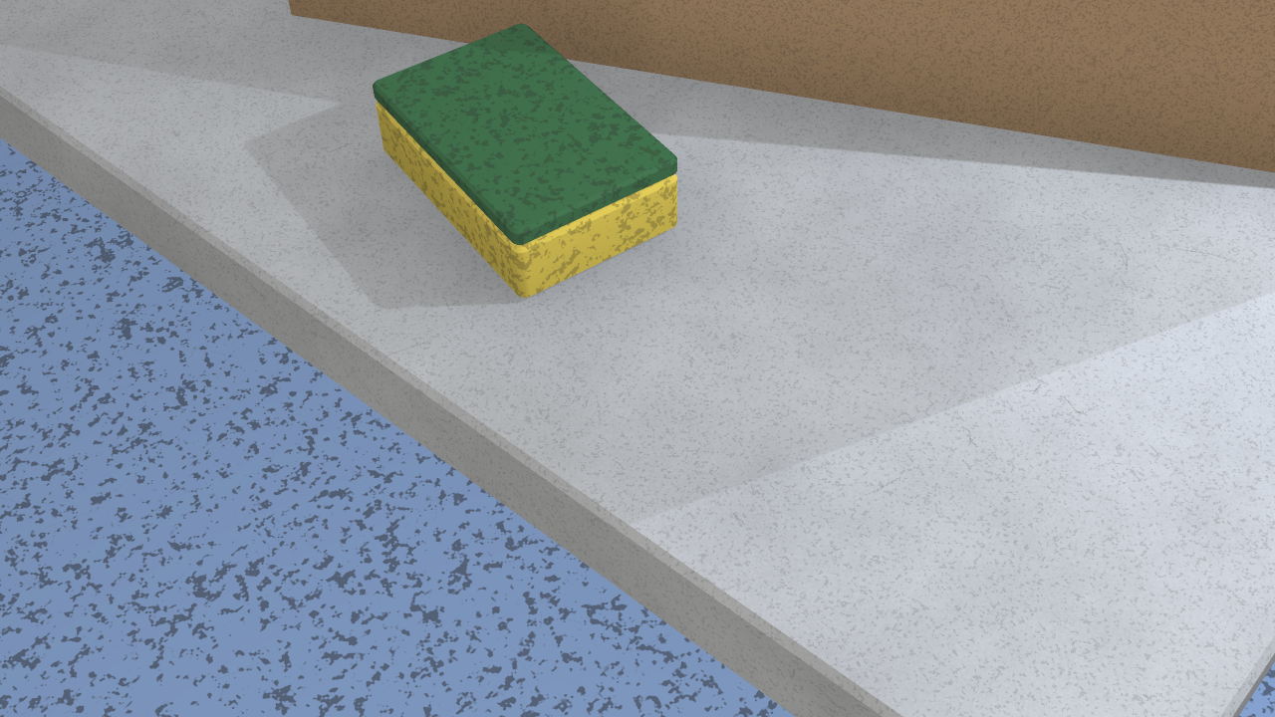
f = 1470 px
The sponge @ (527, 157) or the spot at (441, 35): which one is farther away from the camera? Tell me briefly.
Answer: The spot at (441, 35) is farther.
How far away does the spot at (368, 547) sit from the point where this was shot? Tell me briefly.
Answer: 49.6 inches.
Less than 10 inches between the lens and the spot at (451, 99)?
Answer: No
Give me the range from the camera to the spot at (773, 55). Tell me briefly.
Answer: Somewhere near 18.8 inches.
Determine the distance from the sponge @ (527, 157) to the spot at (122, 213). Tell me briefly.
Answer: About 5.9 inches apart.
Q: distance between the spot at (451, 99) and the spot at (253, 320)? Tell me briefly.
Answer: Around 3.7 inches, point to point.
